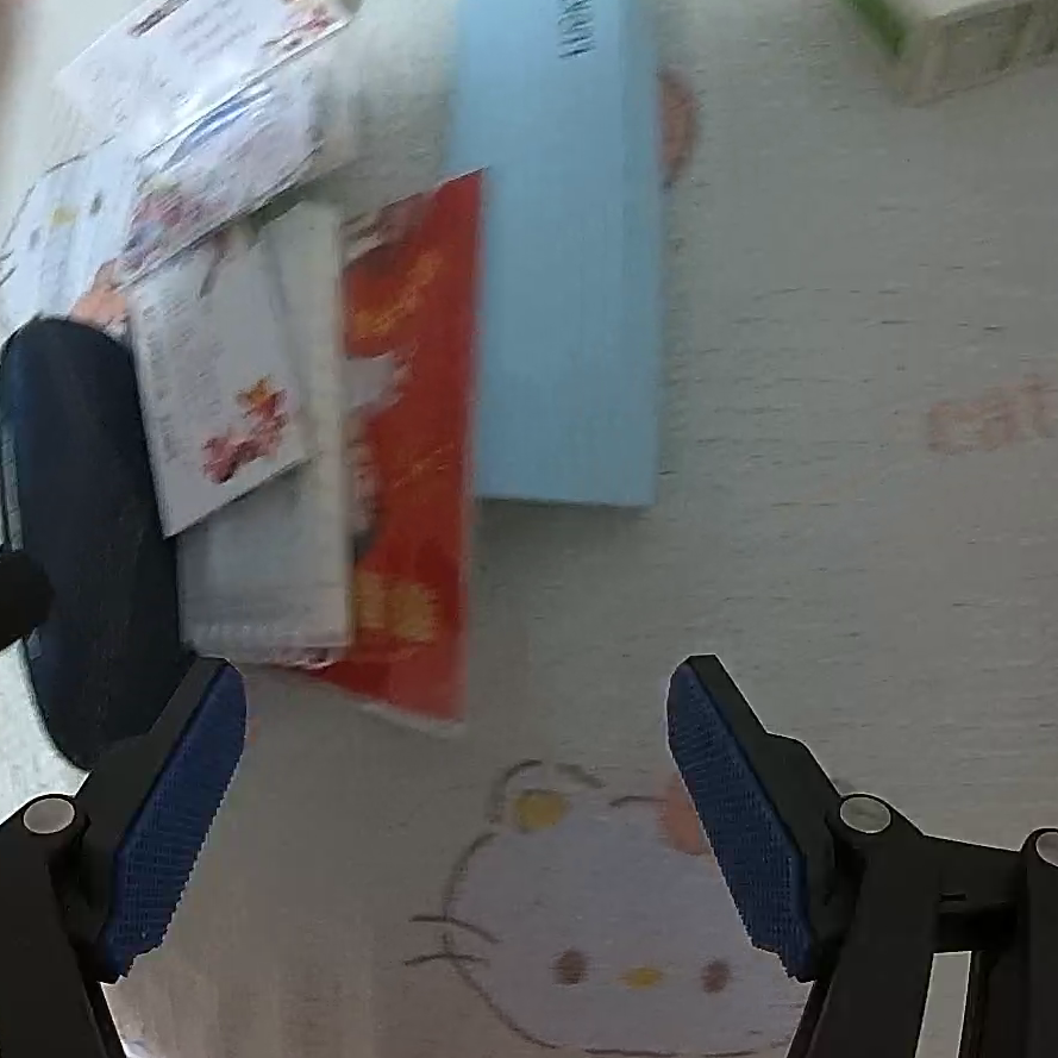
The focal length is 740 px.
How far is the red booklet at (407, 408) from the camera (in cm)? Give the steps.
Actual span ≈ 13.8 cm
Edges: (392, 709), (418, 195)
Span in the image = √((418 − 392)² + (709 − 195)²) = 515 px
Distance = focal length × actual span ÷ span in the image = 740 × 13.8 ÷ 515 = 19.8 cm
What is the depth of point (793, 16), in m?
0.174
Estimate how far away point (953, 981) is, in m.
0.130
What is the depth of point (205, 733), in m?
0.094
